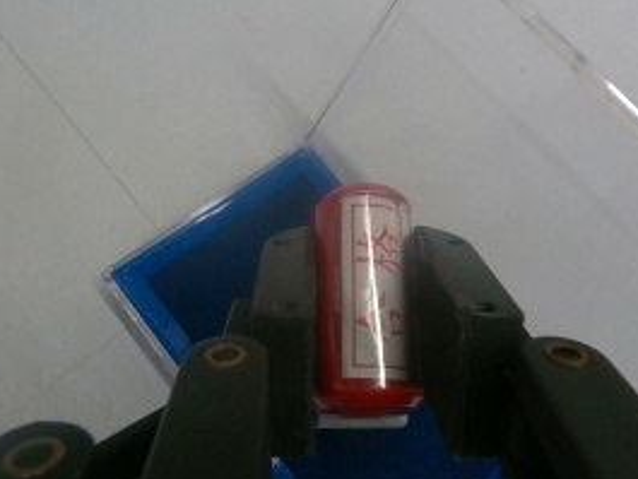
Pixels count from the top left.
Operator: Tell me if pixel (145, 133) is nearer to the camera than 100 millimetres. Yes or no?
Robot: No.
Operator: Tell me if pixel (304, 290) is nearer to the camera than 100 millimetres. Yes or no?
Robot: Yes.
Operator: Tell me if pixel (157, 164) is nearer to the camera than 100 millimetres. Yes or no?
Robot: No.
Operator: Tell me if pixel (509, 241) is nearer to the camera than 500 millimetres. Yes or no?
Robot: Yes.
